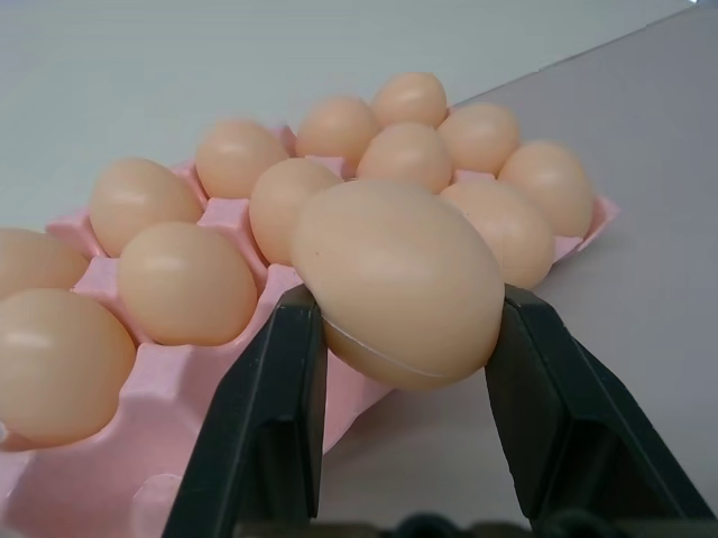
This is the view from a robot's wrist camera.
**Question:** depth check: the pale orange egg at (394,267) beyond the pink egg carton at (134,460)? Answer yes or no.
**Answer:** no

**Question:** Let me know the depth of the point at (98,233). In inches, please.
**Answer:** That's 6.5in.

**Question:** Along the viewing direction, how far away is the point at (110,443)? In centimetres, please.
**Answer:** The depth is 12.2cm.

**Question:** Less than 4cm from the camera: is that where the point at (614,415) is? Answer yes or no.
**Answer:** no

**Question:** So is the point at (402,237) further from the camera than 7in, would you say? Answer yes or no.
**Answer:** no

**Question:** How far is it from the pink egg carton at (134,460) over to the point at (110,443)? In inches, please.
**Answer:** Approximately 0.3in.

